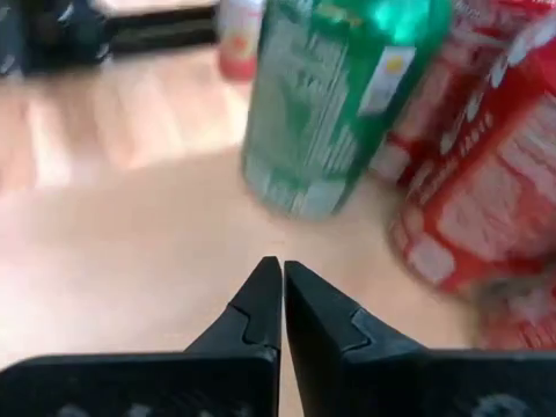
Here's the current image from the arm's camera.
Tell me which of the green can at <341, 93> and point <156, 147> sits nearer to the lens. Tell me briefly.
The nearer one is the green can at <341, 93>.

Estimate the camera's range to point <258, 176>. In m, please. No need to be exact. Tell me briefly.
Around 0.18 m.

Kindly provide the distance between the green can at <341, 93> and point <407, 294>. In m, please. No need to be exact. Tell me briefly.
Somewhere around 0.11 m.

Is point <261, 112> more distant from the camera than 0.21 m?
no

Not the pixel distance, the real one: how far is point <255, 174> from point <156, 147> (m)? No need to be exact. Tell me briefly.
Around 0.26 m, point to point.

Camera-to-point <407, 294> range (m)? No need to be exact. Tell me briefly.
About 0.19 m.

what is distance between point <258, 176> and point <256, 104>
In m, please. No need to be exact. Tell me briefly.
Roughly 0.04 m.

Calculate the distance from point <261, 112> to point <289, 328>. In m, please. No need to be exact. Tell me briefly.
Around 0.09 m, point to point.

